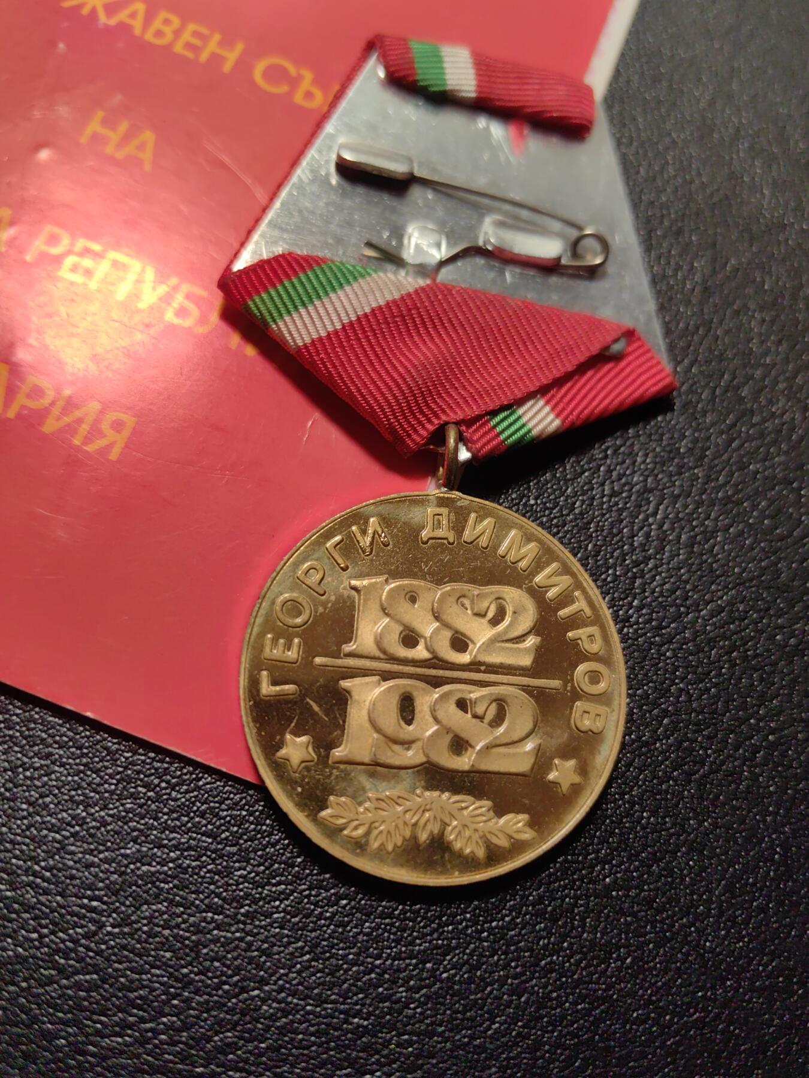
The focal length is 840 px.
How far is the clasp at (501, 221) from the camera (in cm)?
8.7
